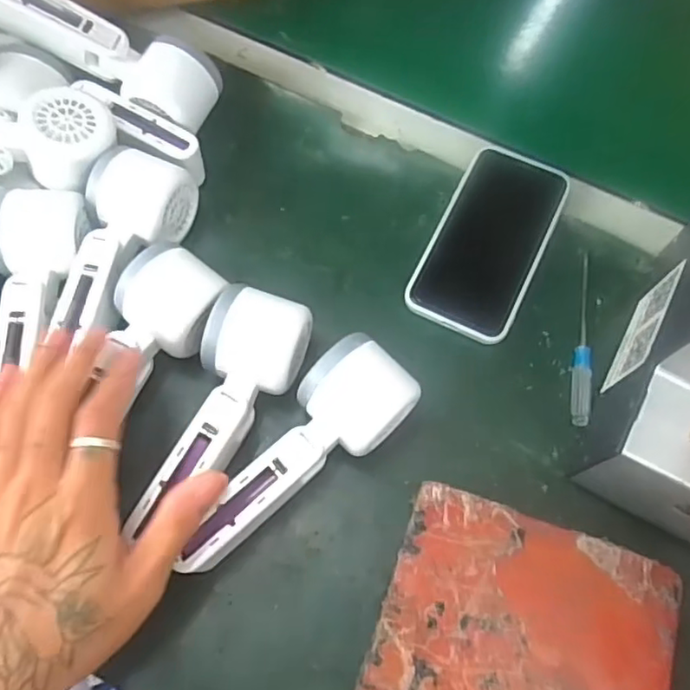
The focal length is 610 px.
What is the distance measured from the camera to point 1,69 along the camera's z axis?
16.62 inches

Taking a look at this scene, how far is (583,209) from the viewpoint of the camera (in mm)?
463

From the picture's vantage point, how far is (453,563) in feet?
1.057

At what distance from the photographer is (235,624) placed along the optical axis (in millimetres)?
346

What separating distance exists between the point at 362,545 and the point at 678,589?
0.558 ft

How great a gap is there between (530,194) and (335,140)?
0.501 ft

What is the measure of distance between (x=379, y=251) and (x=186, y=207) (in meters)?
0.138

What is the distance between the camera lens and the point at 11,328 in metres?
0.365

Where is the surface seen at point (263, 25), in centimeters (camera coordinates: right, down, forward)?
(-7.1, -27.8, 52.9)

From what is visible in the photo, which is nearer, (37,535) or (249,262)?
(37,535)

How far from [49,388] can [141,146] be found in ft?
0.634

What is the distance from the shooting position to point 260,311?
1.185 ft

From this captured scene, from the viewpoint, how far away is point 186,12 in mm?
509

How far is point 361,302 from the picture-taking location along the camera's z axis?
1.385 ft

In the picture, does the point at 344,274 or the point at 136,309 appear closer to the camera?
the point at 136,309

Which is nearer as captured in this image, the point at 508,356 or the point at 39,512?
the point at 39,512

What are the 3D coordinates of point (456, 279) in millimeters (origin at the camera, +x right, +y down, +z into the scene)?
(77, -45, 419)

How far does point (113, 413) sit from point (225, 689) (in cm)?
16.3

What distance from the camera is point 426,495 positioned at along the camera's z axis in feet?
1.096

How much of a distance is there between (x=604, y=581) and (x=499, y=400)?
4.94 inches

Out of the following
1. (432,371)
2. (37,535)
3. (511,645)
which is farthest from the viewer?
(432,371)

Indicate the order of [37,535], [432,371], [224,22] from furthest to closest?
[224,22] → [432,371] → [37,535]

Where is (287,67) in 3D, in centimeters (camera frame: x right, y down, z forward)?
(-4.8, -23.1, 50.7)
